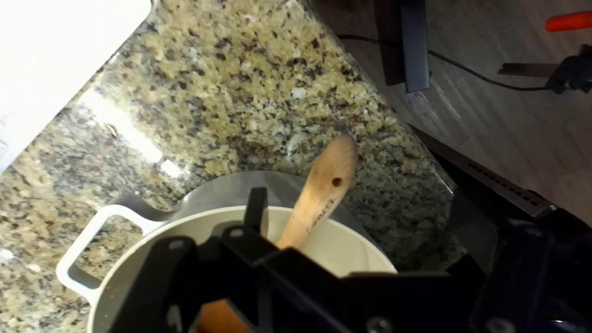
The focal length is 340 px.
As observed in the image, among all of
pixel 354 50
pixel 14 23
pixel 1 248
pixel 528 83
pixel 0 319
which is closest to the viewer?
pixel 14 23

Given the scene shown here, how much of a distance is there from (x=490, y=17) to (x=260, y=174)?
45.67 inches

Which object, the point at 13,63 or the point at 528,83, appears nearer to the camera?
the point at 13,63

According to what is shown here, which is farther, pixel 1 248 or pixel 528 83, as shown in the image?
pixel 528 83

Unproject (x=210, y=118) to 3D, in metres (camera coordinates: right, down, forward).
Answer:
(-0.080, -0.045, 0.312)

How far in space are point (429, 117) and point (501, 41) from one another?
0.335m

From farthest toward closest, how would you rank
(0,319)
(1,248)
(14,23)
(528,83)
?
(528,83), (0,319), (1,248), (14,23)

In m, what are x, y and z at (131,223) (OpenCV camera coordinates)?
(-0.167, 0.057, 0.341)

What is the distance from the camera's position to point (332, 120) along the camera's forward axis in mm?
320

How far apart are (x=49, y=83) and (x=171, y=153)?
115mm

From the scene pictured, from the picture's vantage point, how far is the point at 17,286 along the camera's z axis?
35.6cm

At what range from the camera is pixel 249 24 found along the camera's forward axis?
28.8 cm

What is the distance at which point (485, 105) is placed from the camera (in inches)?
47.84

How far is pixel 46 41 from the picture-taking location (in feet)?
0.928

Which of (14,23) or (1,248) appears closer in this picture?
(14,23)

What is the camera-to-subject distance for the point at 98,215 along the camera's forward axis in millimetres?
224

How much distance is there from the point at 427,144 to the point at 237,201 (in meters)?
0.461

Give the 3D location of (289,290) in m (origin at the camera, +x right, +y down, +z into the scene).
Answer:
(-0.002, 0.031, 0.084)

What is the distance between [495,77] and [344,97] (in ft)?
3.644

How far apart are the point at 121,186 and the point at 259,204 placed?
0.245m

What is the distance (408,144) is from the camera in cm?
33.4

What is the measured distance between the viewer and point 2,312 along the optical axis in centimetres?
36.5

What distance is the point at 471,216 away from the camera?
0.141 meters
